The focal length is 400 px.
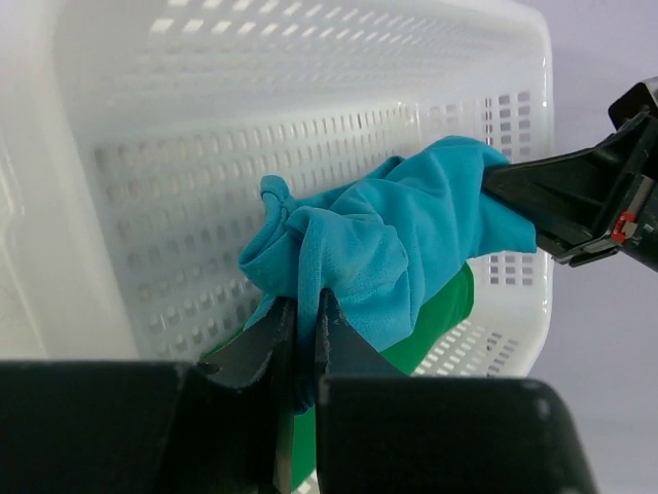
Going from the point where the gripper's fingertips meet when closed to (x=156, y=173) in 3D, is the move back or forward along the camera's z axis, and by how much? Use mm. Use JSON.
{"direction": "forward", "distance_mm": 44}

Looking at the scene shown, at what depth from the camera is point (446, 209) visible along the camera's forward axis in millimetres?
245

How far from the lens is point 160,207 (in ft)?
0.643

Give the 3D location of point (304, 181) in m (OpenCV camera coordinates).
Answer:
(-0.015, -0.043, 0.264)

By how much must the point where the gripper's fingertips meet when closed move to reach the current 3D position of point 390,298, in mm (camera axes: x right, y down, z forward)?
(31, 4, 15)

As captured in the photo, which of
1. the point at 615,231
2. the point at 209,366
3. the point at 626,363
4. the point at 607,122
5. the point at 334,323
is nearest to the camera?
the point at 209,366

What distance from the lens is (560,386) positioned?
56.4cm

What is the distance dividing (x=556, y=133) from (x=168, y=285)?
1.581 feet

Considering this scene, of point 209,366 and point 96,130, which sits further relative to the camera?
point 96,130

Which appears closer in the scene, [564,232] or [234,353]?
[234,353]

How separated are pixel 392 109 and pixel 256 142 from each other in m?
0.146

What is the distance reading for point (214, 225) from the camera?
0.717 feet

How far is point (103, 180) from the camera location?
0.579ft

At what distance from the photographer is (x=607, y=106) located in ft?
1.477

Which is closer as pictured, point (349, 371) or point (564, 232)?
point (349, 371)

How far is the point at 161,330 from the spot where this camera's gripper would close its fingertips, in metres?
0.097

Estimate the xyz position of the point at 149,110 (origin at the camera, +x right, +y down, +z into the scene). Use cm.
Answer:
(-8.3, -6.4, 18.7)

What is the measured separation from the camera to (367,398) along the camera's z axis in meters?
0.032

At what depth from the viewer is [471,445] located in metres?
0.030

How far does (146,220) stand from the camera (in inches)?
7.54

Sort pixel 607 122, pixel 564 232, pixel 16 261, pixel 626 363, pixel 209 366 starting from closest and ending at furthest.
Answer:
pixel 209 366, pixel 16 261, pixel 564 232, pixel 607 122, pixel 626 363

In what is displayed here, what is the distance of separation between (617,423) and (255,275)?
609 mm

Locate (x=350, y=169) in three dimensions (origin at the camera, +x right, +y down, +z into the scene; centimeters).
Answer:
(1.7, -5.7, 29.7)

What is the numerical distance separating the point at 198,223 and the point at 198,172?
0.027 m

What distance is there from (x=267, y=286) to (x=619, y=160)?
0.853 feet

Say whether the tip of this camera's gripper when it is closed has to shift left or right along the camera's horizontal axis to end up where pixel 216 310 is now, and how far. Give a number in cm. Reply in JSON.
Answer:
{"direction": "left", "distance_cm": 5.6}

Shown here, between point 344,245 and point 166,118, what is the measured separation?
0.389 ft
